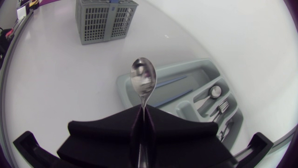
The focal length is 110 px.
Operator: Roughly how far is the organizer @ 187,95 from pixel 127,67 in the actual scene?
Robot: Around 6.0 in.
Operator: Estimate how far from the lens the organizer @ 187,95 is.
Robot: Maybe 8.1 in.
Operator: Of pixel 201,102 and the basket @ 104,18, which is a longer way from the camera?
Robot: The more distant is pixel 201,102.
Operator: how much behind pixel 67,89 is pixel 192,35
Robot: Estimated 17.0 in.
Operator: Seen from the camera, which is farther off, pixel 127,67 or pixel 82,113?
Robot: My answer is pixel 127,67.
